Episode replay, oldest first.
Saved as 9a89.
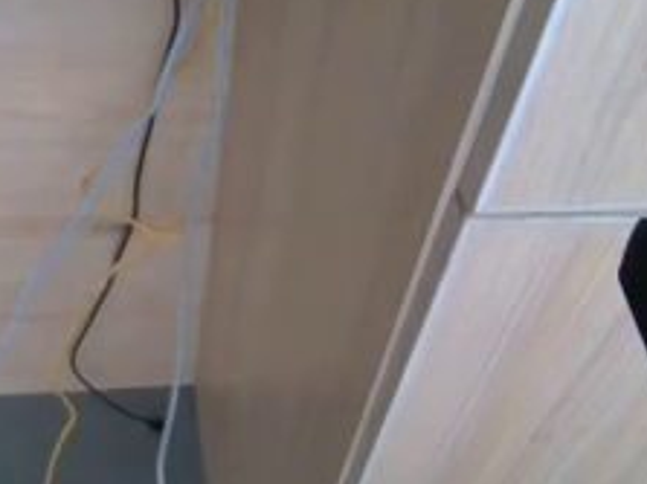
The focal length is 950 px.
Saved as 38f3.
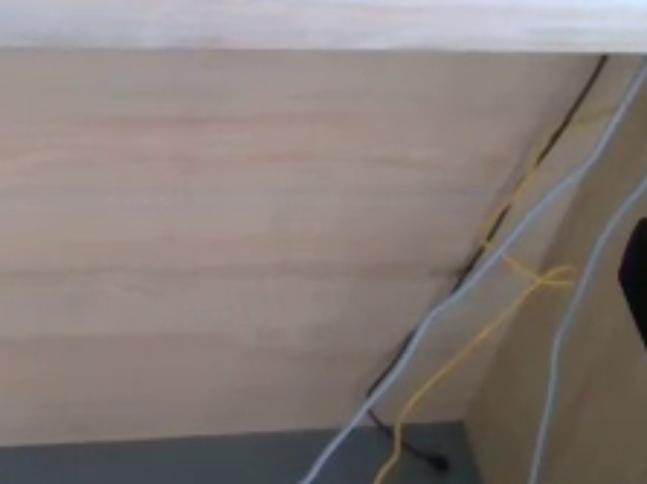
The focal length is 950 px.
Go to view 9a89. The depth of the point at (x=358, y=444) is fifty-two centimetres.
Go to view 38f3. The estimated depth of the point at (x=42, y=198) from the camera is eighty-nine centimetres.
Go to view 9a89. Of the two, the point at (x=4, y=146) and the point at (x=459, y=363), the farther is the point at (x=4, y=146).
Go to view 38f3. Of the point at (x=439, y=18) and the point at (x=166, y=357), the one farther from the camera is the point at (x=166, y=357).
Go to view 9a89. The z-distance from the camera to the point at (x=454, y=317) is forty-four centimetres.
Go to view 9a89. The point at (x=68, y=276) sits one hundred eight centimetres from the camera.
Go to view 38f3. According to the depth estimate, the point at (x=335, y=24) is twenty centimetres from the camera.
